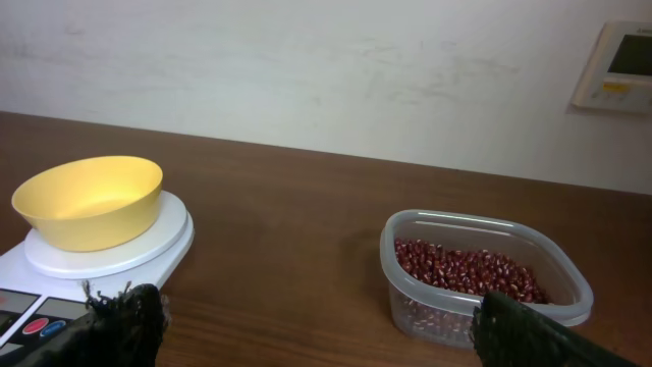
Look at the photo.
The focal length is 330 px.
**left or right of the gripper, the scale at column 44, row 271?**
Left.

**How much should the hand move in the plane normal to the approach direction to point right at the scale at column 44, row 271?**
9.5in to the left and 4.5in down.

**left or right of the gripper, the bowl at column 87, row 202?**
Left.

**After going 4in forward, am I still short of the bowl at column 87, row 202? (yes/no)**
Yes.

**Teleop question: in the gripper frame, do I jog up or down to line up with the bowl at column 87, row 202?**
Down.

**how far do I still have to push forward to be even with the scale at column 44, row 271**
5.9in.

